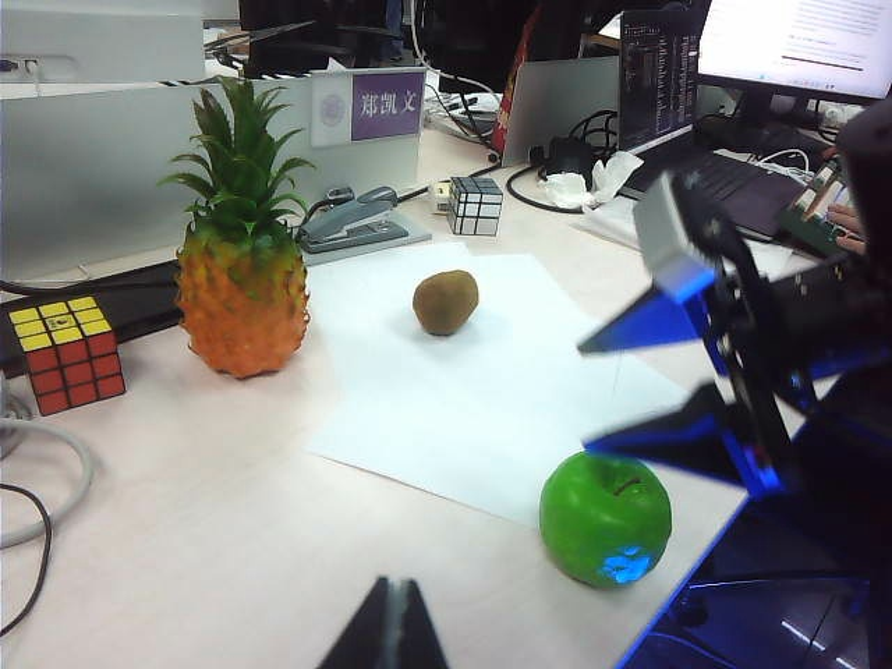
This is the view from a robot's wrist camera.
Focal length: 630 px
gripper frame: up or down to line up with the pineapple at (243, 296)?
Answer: In the gripper frame, the vertical direction toward the pineapple at (243, 296) is down.
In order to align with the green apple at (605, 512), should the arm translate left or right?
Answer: I'm going with right.
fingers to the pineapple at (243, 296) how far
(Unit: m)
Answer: That's about 0.413 m.
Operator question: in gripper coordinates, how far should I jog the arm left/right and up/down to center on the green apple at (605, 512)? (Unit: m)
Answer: The gripper should go 0.092 m right and 0.186 m down.
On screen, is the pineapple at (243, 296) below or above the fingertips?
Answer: The pineapple at (243, 296) appears above the fingertips in the photo.
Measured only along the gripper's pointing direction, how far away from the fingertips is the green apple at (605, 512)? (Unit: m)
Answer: Around 0.206 m forward.
